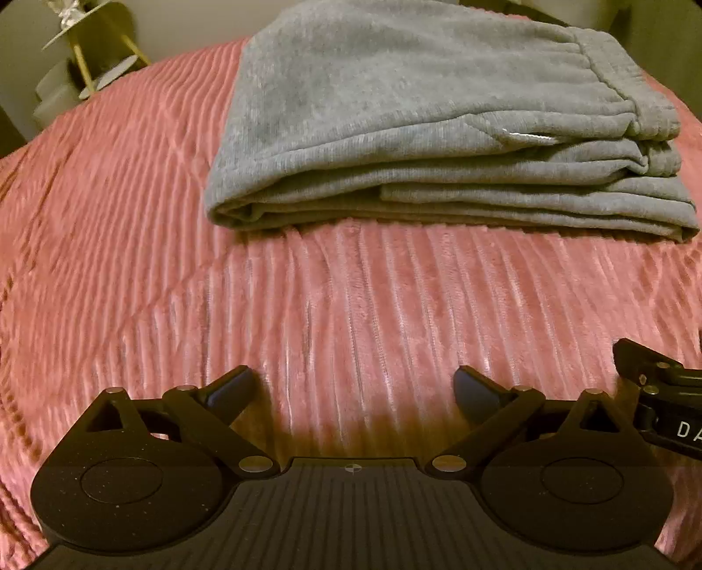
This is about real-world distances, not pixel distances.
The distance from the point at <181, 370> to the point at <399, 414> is 11.5 cm.
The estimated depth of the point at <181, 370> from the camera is 15.5 cm.
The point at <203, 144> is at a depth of 23.3 cm.
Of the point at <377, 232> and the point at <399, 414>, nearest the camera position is the point at <399, 414>.
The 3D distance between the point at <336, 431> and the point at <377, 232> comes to 10.2 cm.
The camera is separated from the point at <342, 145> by 13.2 cm.
